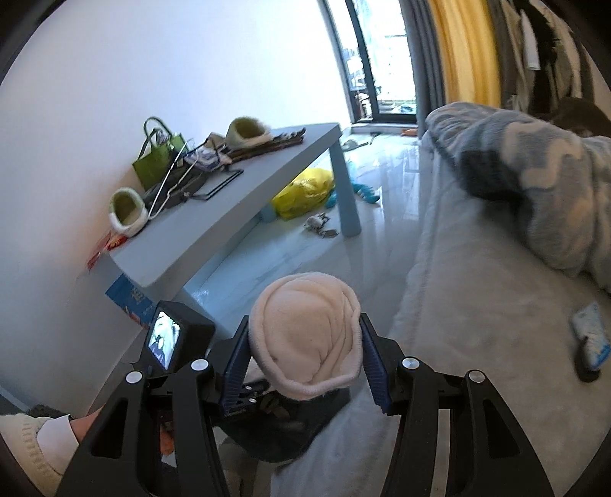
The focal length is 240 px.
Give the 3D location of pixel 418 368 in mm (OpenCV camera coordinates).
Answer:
(40, 39, 69)

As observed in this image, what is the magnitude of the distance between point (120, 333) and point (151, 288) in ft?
2.10

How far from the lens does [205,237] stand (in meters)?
0.37

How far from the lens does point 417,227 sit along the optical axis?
2.912ft

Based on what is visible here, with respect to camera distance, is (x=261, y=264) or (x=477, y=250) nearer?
(x=477, y=250)

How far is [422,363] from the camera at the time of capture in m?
0.07

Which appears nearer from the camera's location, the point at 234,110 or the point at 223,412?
the point at 223,412

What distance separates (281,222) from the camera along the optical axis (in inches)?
45.54

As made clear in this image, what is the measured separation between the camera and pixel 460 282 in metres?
0.20

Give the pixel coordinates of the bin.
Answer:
(267, 432)

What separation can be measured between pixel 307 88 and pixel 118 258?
60.98 inches

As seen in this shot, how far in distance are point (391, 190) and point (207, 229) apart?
40.23 inches

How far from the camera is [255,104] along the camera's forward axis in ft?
3.28

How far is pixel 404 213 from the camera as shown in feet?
3.18

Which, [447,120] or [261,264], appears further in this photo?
[261,264]

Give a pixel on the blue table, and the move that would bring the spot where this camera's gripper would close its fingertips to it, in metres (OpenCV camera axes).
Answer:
(229, 199), offset (-0.148, -0.151, 0.305)

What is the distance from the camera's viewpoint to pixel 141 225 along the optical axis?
1.526ft

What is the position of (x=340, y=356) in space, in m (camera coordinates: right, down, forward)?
(0.016, 0.044, 0.098)

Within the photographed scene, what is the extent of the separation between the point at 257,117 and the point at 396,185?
821 millimetres
